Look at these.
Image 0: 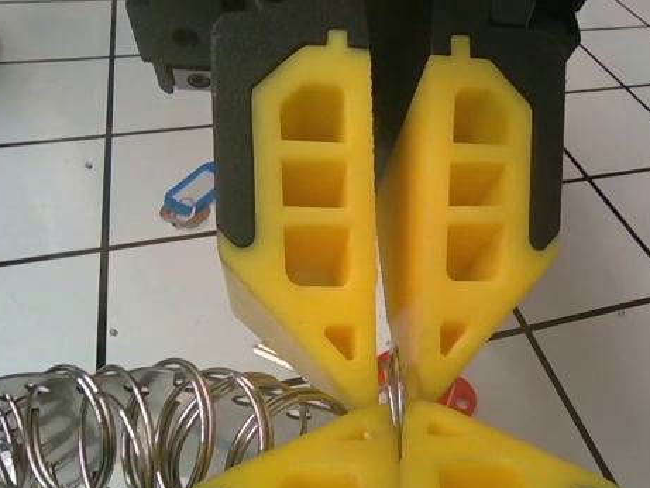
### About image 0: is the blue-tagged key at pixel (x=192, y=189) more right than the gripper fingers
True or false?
false

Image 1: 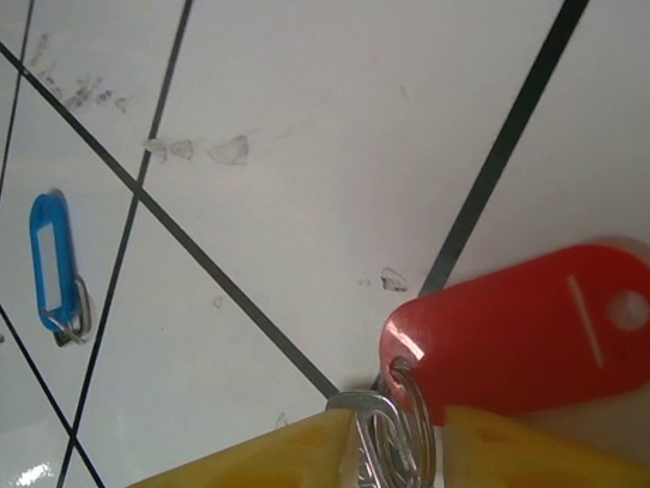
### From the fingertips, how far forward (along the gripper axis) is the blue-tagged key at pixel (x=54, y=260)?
about 10.0 cm

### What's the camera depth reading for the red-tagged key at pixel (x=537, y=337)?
about 8.8 cm

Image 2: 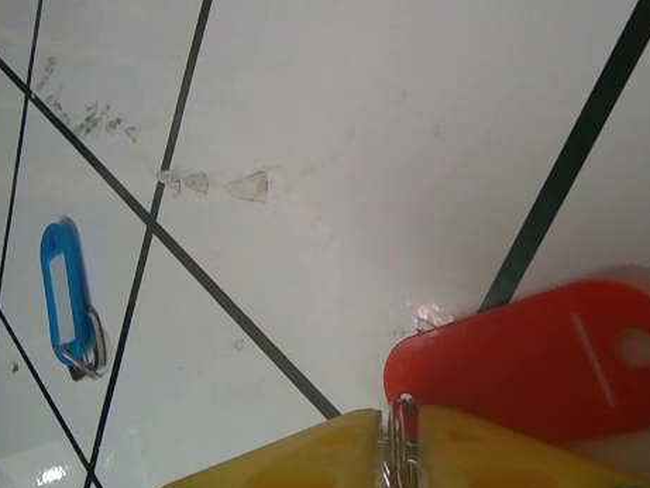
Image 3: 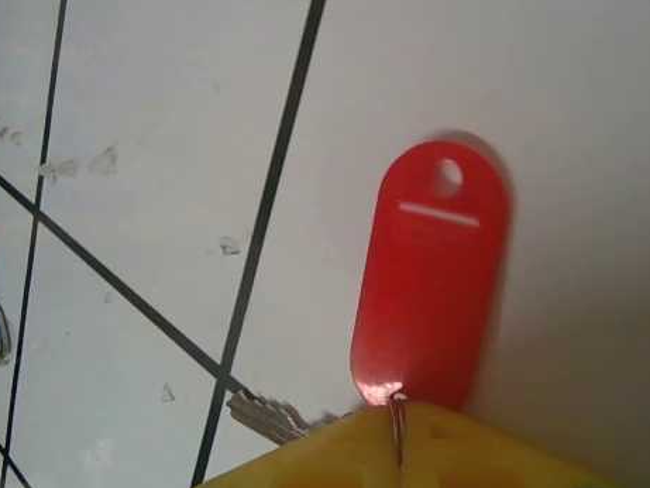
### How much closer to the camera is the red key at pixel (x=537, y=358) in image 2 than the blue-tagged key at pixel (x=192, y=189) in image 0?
23.9 cm

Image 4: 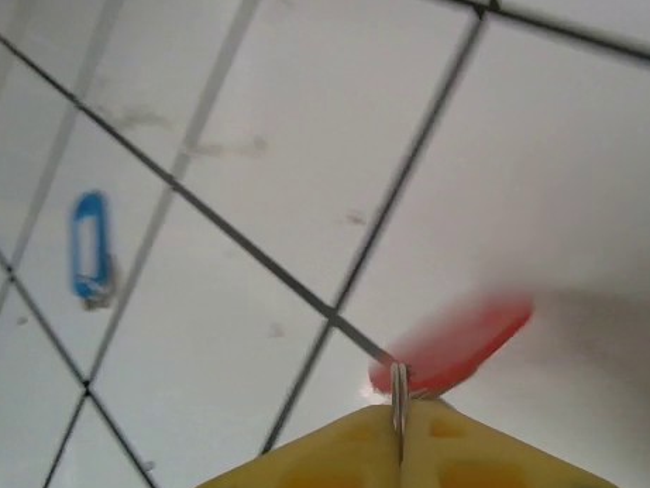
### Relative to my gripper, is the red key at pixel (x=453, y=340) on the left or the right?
right

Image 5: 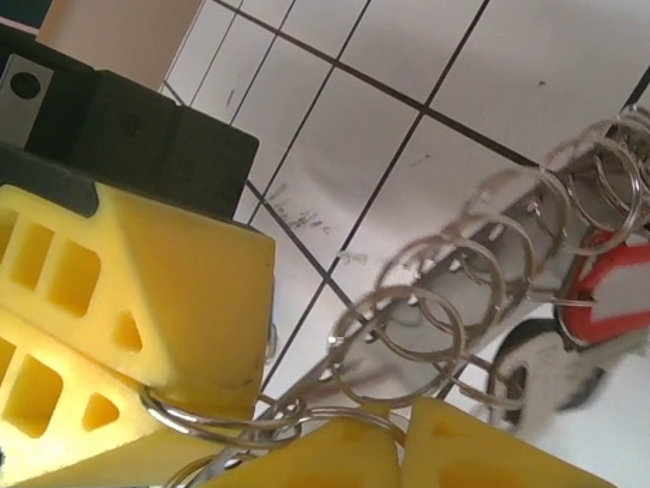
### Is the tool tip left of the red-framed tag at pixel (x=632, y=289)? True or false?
true

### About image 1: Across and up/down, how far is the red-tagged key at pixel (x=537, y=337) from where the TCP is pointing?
right by 2.2 cm, up by 1.8 cm

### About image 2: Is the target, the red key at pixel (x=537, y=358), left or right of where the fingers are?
right

